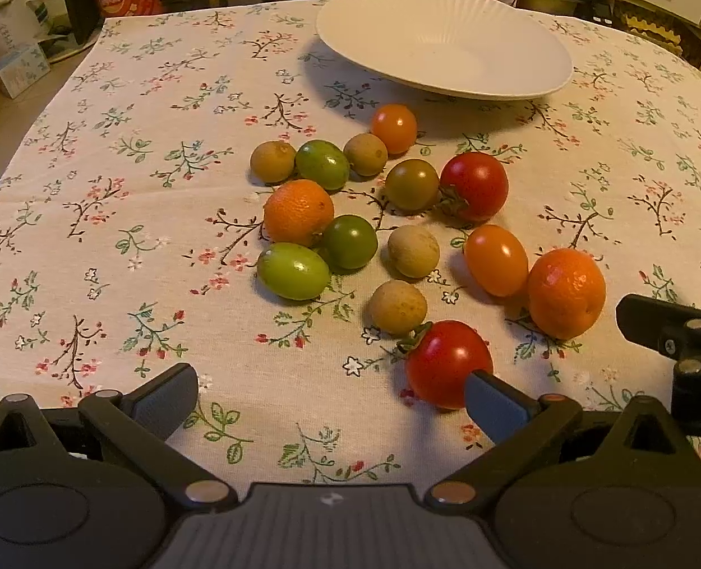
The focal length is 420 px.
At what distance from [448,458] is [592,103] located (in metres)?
0.317

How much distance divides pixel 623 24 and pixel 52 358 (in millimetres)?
1616

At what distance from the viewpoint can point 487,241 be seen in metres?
0.195

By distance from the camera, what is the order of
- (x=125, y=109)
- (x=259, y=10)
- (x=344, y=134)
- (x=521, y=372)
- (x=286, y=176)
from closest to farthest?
(x=521, y=372), (x=286, y=176), (x=344, y=134), (x=125, y=109), (x=259, y=10)

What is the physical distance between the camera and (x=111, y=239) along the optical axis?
229 millimetres

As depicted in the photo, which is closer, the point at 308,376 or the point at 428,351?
the point at 428,351

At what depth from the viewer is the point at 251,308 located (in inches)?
8.10

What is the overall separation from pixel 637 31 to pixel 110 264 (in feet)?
5.244

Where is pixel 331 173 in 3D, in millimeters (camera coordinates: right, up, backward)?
(-11, 63, -233)

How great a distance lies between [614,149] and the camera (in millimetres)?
266

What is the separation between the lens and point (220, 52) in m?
0.333

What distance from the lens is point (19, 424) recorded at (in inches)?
2.73

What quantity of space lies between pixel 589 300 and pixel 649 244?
0.102 metres

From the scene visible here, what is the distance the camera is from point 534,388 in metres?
0.179

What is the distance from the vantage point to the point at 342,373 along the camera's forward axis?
189mm

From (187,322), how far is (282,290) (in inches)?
2.10

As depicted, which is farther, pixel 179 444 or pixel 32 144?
pixel 32 144

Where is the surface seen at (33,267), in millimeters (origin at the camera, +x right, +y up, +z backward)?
(-208, 10, -218)

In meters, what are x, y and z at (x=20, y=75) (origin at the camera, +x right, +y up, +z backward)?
(-1.069, 0.680, -0.911)

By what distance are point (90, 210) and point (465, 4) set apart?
375mm

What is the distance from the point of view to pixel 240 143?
0.267 metres

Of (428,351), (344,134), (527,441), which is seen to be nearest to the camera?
(527,441)

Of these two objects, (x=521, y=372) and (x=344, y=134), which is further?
(x=344, y=134)
